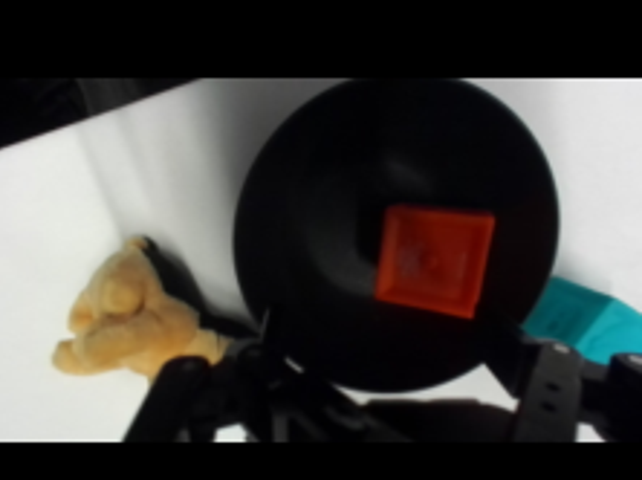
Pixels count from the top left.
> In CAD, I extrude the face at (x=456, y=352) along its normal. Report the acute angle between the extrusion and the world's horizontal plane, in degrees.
21 degrees
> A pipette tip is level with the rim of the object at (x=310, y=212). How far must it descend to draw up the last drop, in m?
0.06 metres
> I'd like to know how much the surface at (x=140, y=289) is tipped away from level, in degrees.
69 degrees
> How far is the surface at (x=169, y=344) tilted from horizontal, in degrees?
30 degrees
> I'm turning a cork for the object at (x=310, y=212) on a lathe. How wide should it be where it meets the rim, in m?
0.17 metres
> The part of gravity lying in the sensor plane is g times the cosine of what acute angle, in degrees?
81 degrees
